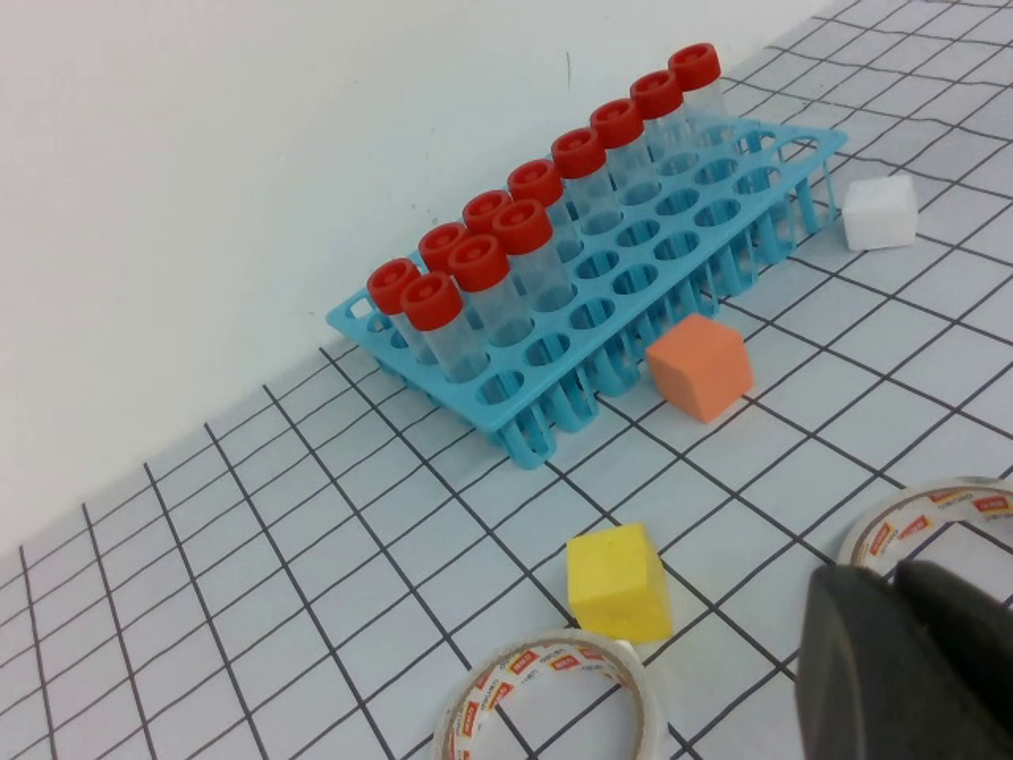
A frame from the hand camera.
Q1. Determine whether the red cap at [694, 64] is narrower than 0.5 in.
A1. No

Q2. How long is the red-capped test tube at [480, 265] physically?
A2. Estimated 2.5 in.

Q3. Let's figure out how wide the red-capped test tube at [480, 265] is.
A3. It measures about 1.0 in.

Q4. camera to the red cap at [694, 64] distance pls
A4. Estimated at 23.1 in.

